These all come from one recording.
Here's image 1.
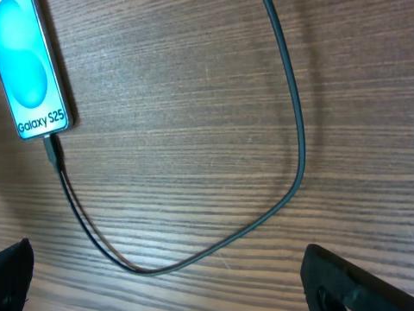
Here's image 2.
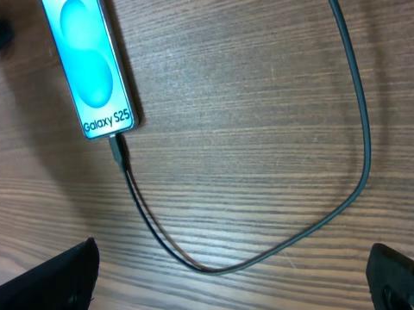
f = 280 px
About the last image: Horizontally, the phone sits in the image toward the left.
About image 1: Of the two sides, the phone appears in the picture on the left.
